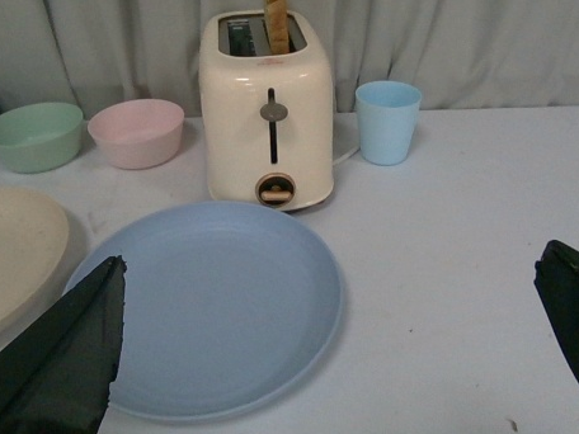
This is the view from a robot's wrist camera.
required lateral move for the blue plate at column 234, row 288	Left.
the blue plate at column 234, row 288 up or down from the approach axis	Down.
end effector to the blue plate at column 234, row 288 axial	24.3 centimetres.
